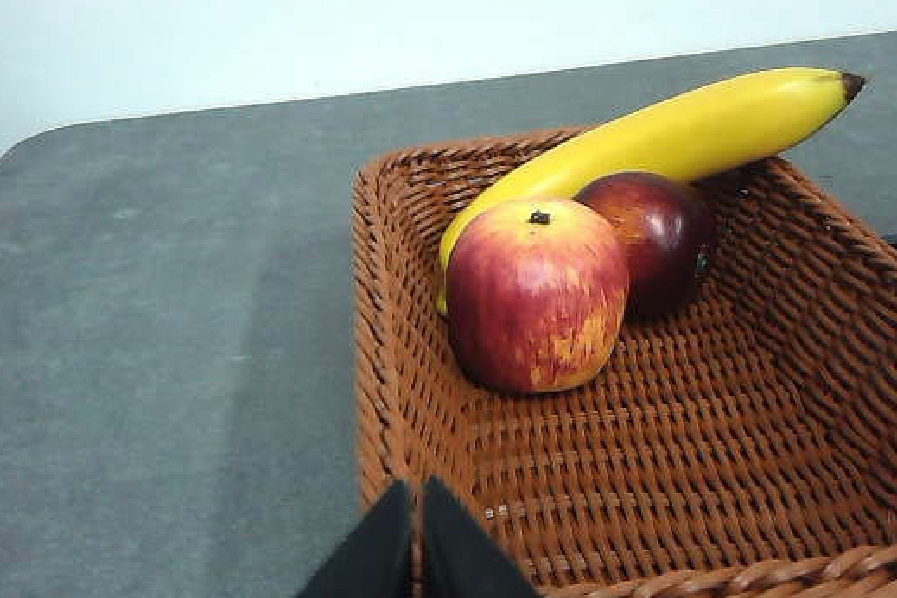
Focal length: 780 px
the red apple at pixel (536, 270) width, estimated ... 66 mm
Euclidean the banana at pixel (737, 121)–the wicker basket at pixel (744, 489) ... 160 mm
